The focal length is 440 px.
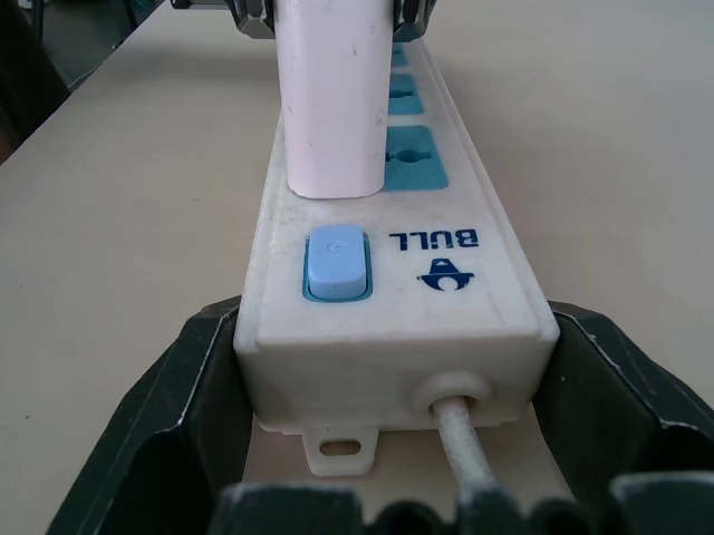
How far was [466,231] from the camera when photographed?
9.1 cm

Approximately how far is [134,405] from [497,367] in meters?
0.06

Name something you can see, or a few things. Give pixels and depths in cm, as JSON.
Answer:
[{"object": "charger", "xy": [333, 100], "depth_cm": 9.0}, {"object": "blue switch", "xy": [336, 264], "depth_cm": 7.9}]

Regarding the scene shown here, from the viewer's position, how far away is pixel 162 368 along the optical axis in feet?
0.21

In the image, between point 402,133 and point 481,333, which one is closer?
point 481,333

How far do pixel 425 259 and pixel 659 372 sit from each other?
41 mm

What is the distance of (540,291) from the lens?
79mm

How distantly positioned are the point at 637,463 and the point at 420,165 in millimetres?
76

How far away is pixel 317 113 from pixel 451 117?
55 mm

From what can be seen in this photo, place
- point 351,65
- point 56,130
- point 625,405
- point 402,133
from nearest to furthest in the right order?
point 625,405 < point 351,65 < point 402,133 < point 56,130

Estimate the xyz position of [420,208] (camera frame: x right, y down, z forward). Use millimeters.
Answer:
(15, -13, 97)

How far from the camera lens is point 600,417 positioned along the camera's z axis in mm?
66

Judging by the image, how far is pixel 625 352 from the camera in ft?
0.22

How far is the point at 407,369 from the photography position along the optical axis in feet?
0.25

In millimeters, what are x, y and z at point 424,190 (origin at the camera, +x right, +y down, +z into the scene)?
(17, -18, 102)

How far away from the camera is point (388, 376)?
0.253 feet

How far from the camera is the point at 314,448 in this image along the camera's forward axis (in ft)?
0.29

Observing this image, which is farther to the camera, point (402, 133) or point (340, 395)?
point (402, 133)
